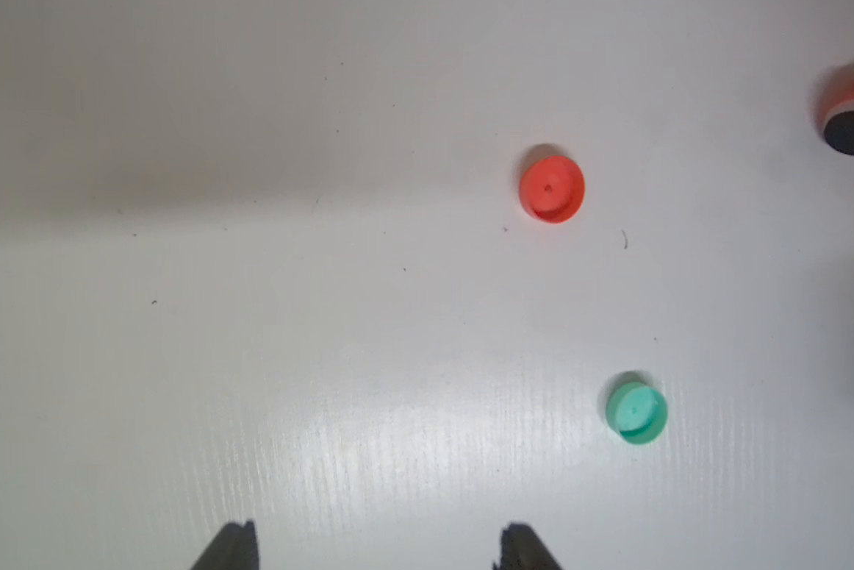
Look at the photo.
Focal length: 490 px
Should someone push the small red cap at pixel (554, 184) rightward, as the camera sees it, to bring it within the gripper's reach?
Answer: no
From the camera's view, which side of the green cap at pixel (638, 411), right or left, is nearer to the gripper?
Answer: left
